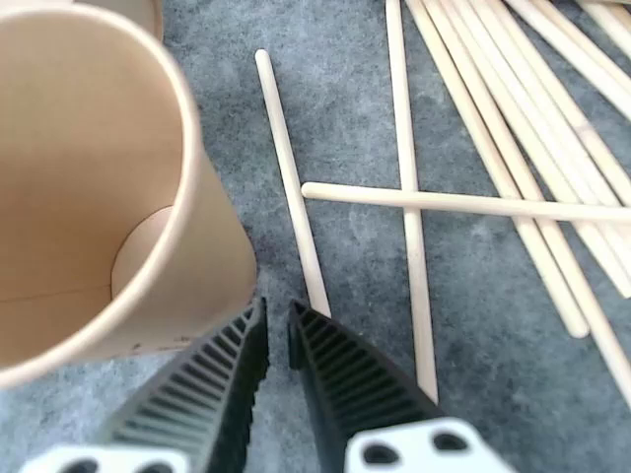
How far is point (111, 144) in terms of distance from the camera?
0.132 meters

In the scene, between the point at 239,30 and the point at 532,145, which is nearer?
the point at 532,145

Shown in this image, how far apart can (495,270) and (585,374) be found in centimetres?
4.2

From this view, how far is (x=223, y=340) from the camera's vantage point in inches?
4.16

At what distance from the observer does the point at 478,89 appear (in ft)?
0.561

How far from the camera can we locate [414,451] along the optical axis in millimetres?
71

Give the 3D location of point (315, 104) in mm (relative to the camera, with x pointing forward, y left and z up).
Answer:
(179, 0, 53)

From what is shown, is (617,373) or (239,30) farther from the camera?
(239,30)

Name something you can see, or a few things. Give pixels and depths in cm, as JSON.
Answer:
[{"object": "open cup", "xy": [89, 178], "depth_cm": 13.9}, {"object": "lone chopstick", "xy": [289, 178], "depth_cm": 16.9}]

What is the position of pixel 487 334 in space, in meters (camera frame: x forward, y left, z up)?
(0.148, -0.058, -0.032)

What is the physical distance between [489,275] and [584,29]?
0.351ft

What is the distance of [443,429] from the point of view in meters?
0.076

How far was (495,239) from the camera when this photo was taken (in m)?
0.156

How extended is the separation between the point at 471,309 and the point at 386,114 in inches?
3.16

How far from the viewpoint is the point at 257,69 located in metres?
0.185

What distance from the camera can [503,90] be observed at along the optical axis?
0.170 metres

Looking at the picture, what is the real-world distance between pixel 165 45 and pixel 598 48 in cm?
17.6

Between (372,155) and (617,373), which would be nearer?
(617,373)
